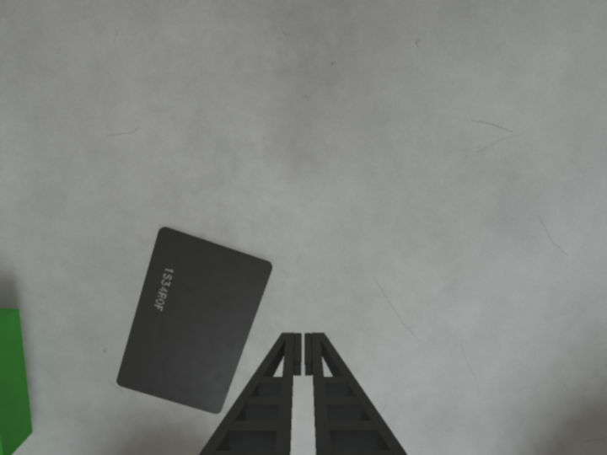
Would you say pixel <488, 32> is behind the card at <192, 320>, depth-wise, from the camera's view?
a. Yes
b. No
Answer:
b
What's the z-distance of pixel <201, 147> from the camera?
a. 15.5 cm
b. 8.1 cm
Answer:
a
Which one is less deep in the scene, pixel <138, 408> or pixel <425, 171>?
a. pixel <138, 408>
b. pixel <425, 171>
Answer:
b
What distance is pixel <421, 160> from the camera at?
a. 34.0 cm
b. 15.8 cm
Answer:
b
